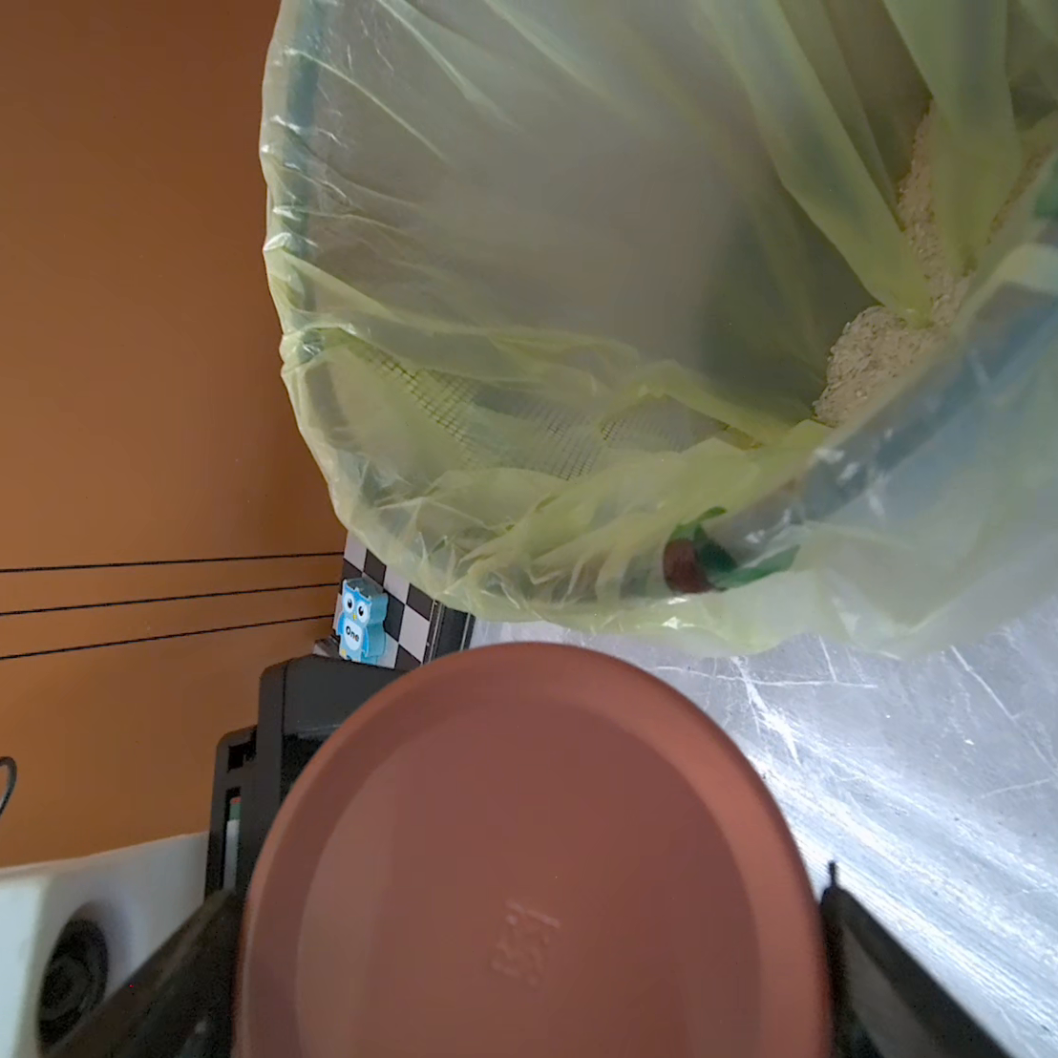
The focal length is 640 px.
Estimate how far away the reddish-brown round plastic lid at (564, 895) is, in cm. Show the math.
Actual size: about 7.1 cm
Opposite edges: (248, 895), (812, 895)
Size in pixels = 812 - 248 = 564 px
Distance = focal length * actual size / size in pixels = 640 * 7.1 / 564 = 8.1 cm
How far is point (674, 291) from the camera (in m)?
0.30
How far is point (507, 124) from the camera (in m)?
0.24
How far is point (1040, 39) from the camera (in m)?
0.22
